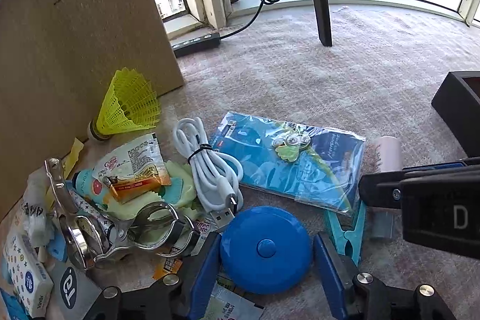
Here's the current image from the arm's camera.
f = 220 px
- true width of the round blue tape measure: 4.8 centimetres
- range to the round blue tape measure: 10.7 centimetres
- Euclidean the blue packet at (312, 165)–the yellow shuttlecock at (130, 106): 17.7 centimetres
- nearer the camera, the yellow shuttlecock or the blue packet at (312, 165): the blue packet
